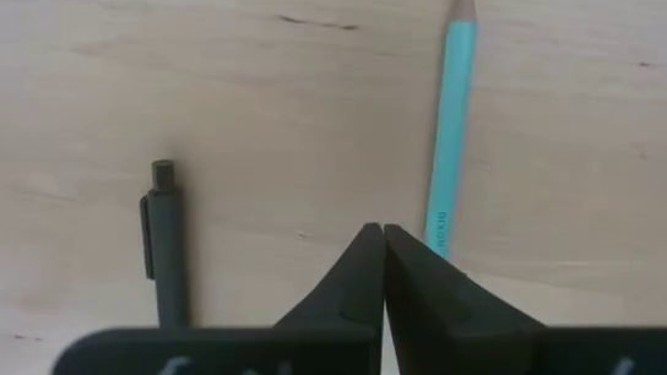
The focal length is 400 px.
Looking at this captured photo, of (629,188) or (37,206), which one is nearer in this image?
(629,188)

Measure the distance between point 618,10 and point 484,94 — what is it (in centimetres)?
4.0

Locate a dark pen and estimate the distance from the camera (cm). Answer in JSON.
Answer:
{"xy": [166, 244], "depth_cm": 13.3}

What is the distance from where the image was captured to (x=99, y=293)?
15.2 cm

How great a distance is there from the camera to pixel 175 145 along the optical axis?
0.127 metres

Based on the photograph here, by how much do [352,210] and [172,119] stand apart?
6.3 centimetres

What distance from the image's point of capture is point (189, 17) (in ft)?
0.370

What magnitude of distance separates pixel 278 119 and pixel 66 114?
0.067 m

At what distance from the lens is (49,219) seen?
14.2 centimetres

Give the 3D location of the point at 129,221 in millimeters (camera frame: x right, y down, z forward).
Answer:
(-69, 11, 139)

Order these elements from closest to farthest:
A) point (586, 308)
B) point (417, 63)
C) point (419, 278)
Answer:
point (419, 278) → point (417, 63) → point (586, 308)

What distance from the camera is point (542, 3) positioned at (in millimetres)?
102

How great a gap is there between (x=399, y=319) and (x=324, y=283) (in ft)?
0.080

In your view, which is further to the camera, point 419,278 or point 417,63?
point 417,63

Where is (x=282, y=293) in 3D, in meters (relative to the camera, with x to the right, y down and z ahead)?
(-0.018, 0.038, 0.144)

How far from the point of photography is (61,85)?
0.124m

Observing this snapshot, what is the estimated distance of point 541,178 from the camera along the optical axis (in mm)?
119

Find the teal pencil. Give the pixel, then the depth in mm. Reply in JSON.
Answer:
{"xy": [453, 115], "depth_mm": 114}

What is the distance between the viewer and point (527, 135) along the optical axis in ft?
0.378
